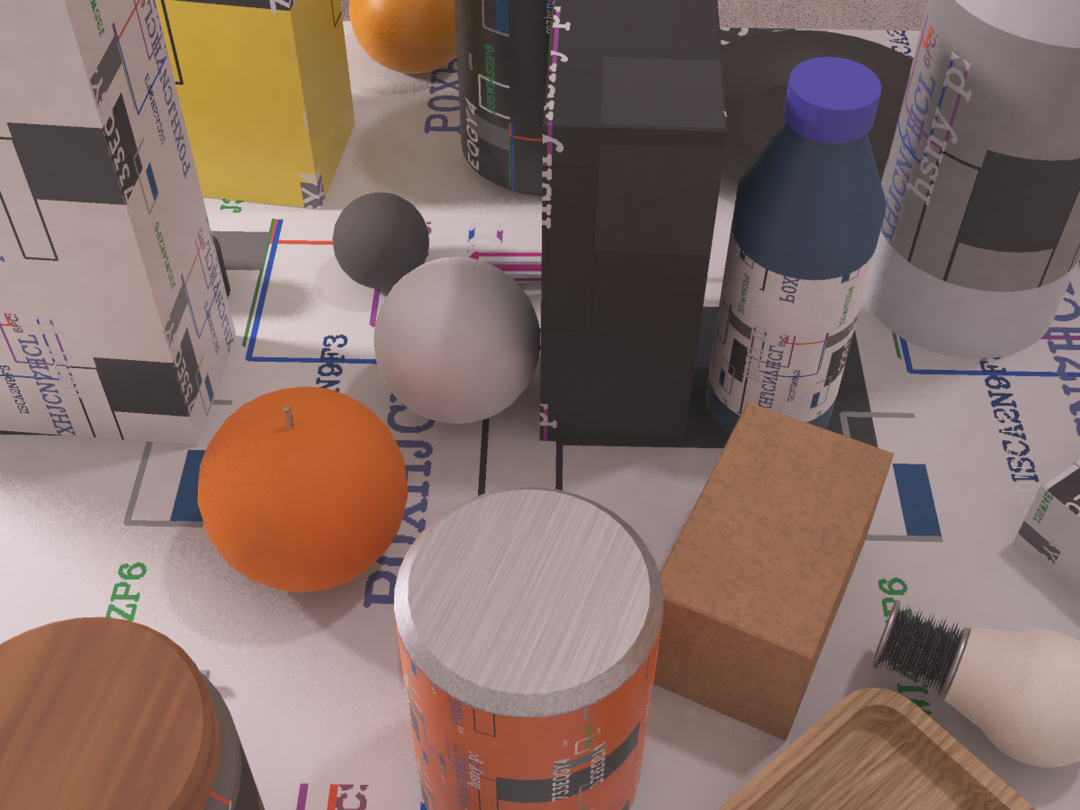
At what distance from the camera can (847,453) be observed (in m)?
0.46

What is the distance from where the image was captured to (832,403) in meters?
0.53

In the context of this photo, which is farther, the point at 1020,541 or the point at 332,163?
the point at 332,163

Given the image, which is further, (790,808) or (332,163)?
(332,163)

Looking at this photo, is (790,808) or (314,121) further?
(314,121)

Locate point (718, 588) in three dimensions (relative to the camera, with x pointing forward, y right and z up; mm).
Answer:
(417, 57, -59)

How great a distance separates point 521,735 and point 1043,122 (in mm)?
296

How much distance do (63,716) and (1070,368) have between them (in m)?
0.43

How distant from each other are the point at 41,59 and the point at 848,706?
0.33 meters

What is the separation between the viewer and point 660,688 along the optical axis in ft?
1.50

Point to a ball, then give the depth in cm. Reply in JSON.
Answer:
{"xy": [456, 340], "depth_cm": 48.7}

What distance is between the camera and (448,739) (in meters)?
0.36

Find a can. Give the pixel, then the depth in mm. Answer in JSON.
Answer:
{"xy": [528, 652], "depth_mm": 339}

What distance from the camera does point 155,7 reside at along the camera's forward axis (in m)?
0.45

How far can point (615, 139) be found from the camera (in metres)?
0.41

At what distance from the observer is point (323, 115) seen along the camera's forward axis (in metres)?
0.61

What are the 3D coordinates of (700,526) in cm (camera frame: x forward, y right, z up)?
(43.3, 5.4, -4.1)

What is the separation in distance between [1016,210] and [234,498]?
0.31 meters

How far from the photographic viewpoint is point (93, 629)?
333mm
